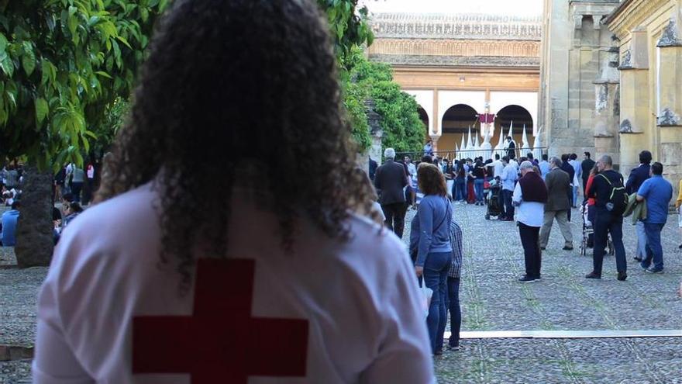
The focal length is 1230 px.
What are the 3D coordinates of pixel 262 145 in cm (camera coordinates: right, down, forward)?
(-14, -8, 212)

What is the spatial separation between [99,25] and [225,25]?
5.12m

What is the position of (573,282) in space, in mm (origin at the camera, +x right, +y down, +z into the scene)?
(2768, 1081, 14727)

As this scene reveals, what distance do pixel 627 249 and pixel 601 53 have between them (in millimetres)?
26525

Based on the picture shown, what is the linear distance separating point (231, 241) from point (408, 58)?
78190 mm

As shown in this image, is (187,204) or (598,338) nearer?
(187,204)

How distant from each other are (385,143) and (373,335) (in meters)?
59.9

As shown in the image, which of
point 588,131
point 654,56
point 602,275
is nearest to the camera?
point 602,275

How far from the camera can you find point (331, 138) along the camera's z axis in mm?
2191

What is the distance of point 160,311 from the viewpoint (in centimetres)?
212

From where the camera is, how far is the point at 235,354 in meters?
2.11

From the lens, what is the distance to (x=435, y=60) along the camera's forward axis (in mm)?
79938

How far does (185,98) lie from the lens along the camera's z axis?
83.7 inches

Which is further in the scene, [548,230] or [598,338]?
[548,230]

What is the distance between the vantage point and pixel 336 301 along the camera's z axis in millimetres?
2121

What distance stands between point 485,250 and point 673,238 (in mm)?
4171

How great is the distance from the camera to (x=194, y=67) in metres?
2.13

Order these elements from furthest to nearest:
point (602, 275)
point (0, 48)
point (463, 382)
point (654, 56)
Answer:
1. point (654, 56)
2. point (602, 275)
3. point (463, 382)
4. point (0, 48)

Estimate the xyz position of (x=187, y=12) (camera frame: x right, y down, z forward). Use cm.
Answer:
(-27, -32, 219)

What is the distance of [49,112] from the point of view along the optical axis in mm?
6848

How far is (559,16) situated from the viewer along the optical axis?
49406 millimetres

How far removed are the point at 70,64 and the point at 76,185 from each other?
89.6ft

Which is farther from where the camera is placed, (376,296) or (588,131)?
(588,131)
